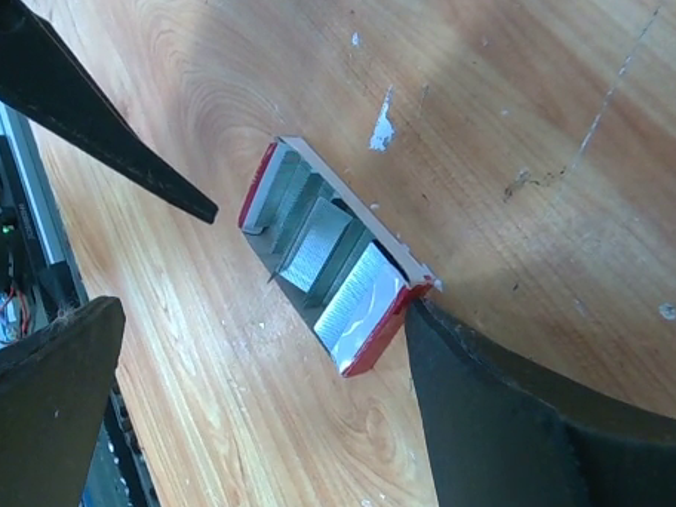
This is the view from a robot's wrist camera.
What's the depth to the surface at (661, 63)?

0.110 m

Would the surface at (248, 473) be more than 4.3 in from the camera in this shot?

yes

